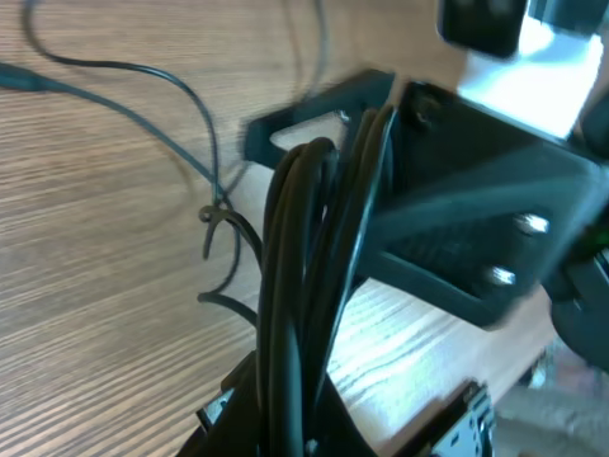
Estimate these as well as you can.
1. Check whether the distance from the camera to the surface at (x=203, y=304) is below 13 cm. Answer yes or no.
no
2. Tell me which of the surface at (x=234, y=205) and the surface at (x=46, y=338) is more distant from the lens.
the surface at (x=234, y=205)
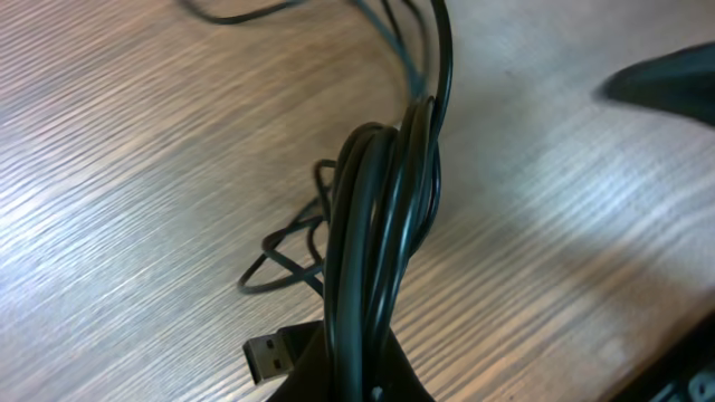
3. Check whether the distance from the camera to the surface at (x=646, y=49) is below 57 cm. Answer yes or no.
yes
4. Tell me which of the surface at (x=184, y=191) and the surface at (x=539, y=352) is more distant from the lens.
the surface at (x=539, y=352)
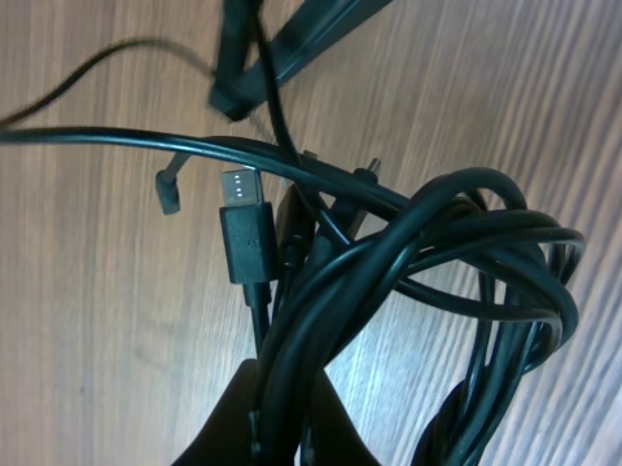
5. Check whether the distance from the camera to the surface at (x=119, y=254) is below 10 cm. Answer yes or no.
no
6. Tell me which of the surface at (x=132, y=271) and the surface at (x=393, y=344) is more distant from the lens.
the surface at (x=132, y=271)
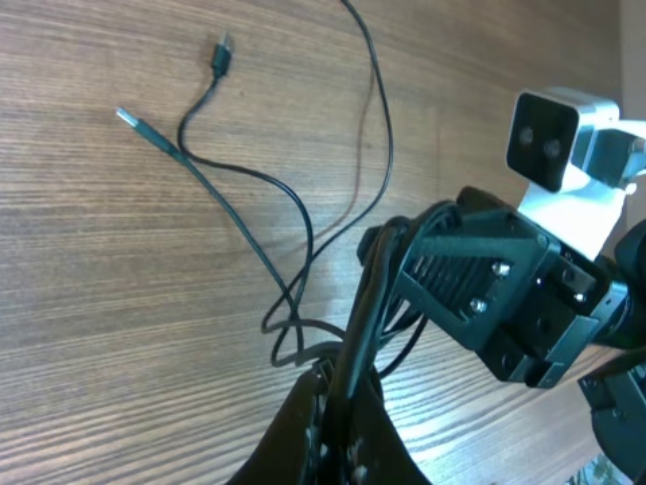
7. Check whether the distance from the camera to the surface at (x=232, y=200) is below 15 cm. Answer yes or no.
no
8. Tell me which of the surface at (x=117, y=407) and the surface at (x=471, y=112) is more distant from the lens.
the surface at (x=471, y=112)
